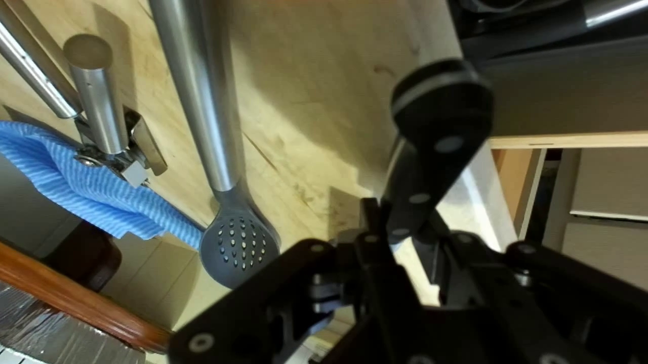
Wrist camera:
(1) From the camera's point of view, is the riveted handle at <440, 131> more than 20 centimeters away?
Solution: Nope
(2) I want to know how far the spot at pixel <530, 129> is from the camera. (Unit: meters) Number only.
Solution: 0.241
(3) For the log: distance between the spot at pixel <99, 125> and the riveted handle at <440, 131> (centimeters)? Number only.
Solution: 19.3
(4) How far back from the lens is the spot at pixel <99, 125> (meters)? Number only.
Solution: 0.207
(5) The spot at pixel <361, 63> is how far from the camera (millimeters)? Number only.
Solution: 127
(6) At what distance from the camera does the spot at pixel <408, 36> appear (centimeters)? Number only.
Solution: 11.1
